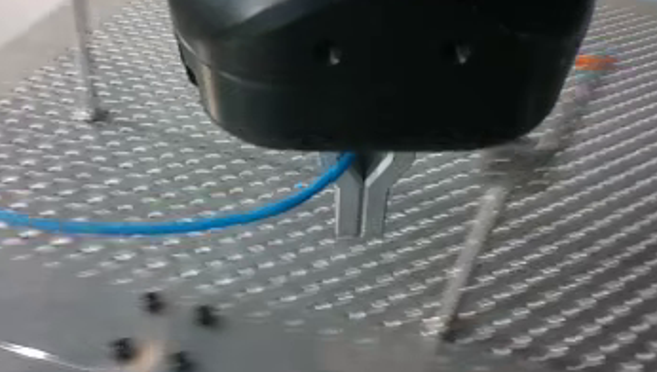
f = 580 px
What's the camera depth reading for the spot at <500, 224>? 39.7 centimetres.
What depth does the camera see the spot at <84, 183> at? 38.2 centimetres.
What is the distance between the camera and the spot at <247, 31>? 7.6 centimetres.
